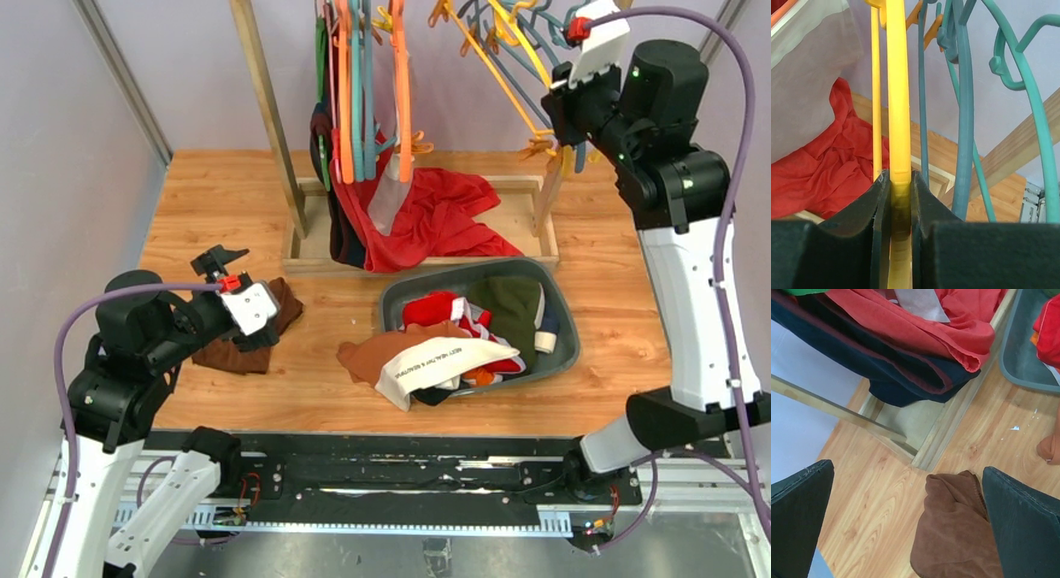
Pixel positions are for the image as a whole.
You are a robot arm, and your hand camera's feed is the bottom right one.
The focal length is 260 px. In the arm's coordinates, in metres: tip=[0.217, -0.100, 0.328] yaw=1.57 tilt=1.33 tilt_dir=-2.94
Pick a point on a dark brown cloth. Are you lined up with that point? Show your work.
Dark brown cloth: pixel (952, 530)
Where the gripper would land, going straight down: (1044, 515)
Gap right in the image ≈ -0.122 m
Gap up in the image ≈ -0.022 m
Image right, in the arm's axes = (cos(yaw), sin(yaw)) = (cos(1.57), sin(1.57)) = (0.001, 1.000)
Image up, in the arm's axes = (-sin(yaw), cos(yaw)) = (-1.000, 0.001)
Move = gap right × image right + gap up × image up = -0.122 × (0.001, 1.000) + (-0.022) × (-1.000, 0.001) = (0.022, -0.122) m
Goal = tip + move = (0.217, -0.100) + (0.022, -0.122) = (0.239, -0.222) m
Length of the move = √(0.022² + (-0.122)²) = 0.124 m
Lined up (within 0.02 m)? 0.124 ≥ 0.02, so no
